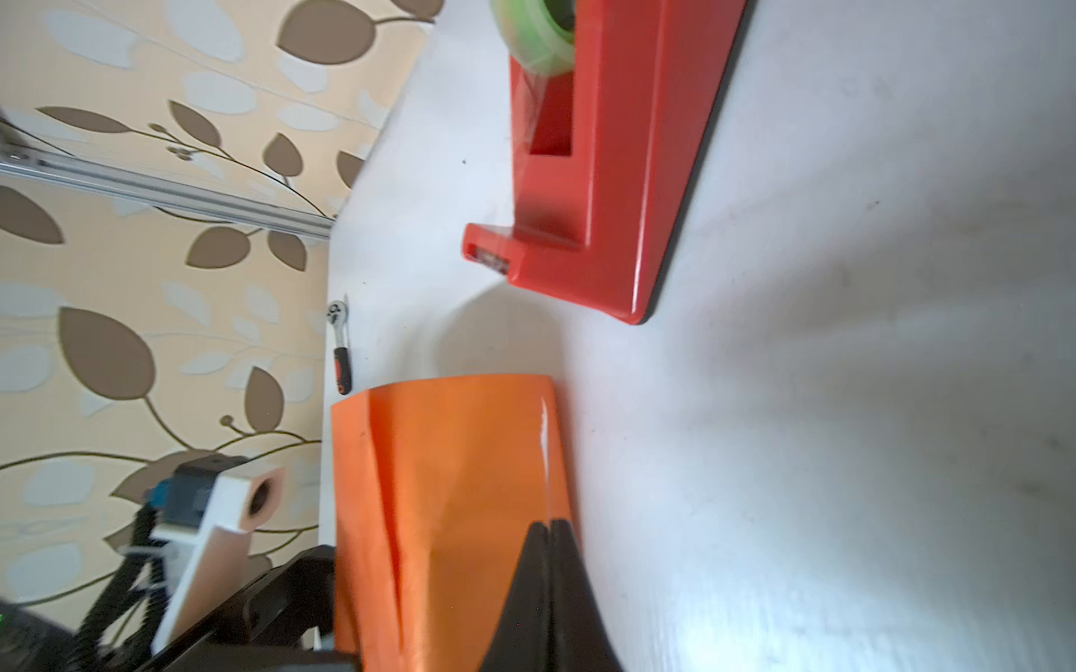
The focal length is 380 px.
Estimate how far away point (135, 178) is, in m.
0.608
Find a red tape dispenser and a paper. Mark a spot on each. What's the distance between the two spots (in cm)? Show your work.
Red tape dispenser: at (598, 174), depth ≈ 12.2 cm
Paper: at (454, 494), depth ≈ 15.0 cm
Difference across the image ≈ 12.2 cm
Depth difference = 15.0 - 12.2 = 2.8 cm
Straight-line distance = sqrt(difference across the image^2 + depth difference^2) = sqrt(12.2^2 + 2.8^2) = 12.5 cm
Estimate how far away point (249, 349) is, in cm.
67.9
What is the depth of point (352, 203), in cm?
61.9
